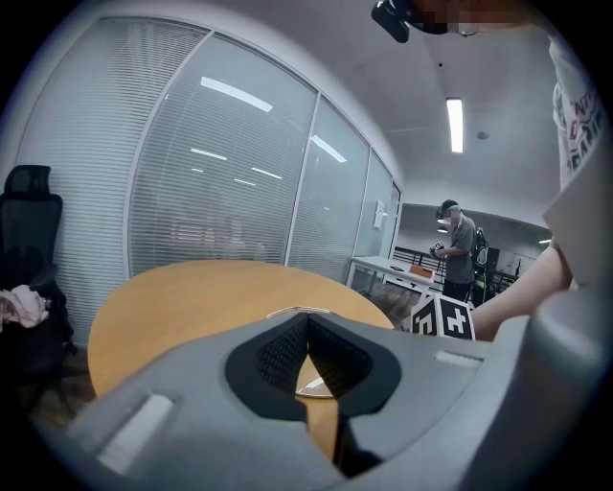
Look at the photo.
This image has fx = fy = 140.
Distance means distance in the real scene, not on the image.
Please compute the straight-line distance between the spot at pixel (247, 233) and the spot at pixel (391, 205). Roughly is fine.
Roughly 2.9 m
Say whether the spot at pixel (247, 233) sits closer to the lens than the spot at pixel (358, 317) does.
No
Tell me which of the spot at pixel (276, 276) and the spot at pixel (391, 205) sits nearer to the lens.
The spot at pixel (276, 276)
